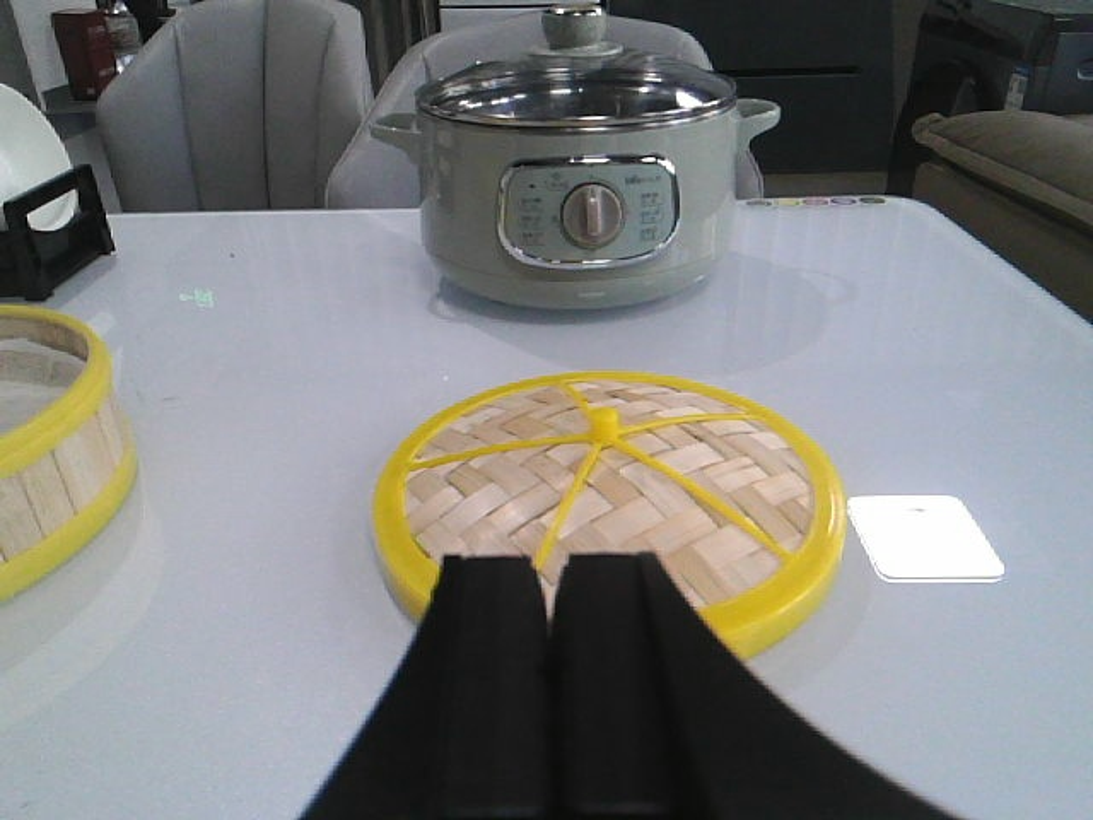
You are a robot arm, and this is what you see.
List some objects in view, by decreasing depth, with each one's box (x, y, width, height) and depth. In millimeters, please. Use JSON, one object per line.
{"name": "gray upholstered chair", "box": [97, 0, 275, 212], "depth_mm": 1476}
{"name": "gray upholstered chair", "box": [912, 109, 181, 212], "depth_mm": 1314}
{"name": "brown cushion", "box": [912, 111, 181, 118], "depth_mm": 1289}
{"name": "gray upholstered chair", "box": [326, 12, 436, 196], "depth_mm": 936}
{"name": "black plate stand", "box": [0, 166, 114, 135], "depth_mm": 655}
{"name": "electric cooking pot", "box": [372, 5, 408, 304], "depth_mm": 537}
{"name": "bamboo steamer basket", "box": [0, 306, 137, 294], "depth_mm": 385}
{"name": "bamboo steamer basket", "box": [374, 371, 471, 287], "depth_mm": 362}

